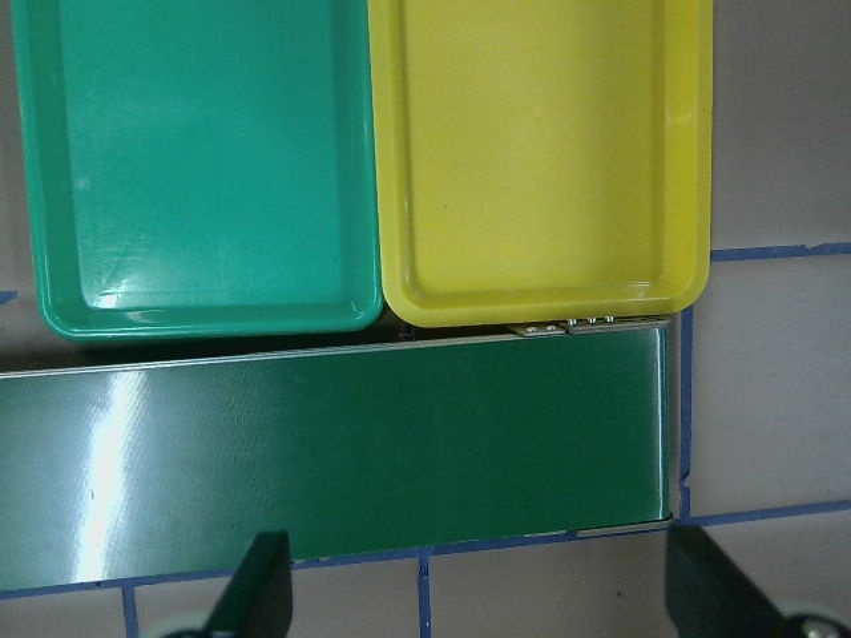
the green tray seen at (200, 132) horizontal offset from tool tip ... 7.3in to the left
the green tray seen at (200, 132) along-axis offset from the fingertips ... 12.8in
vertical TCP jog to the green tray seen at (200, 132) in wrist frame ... 6.4in up
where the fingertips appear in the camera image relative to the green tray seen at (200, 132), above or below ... below
